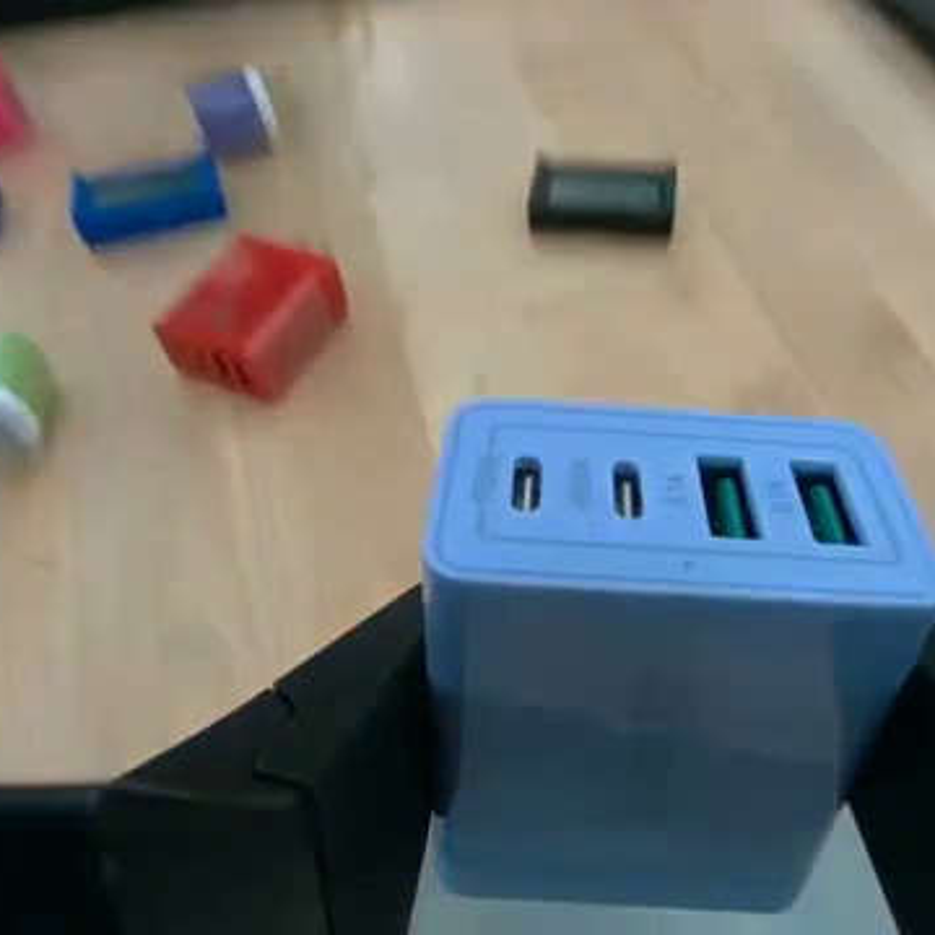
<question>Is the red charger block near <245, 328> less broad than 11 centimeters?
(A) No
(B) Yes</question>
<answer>B</answer>
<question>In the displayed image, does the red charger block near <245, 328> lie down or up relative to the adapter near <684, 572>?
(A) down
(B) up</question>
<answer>B</answer>
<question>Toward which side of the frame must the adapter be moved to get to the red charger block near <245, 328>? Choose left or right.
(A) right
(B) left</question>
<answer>B</answer>
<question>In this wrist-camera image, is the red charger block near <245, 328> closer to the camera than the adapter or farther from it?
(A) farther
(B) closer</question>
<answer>A</answer>
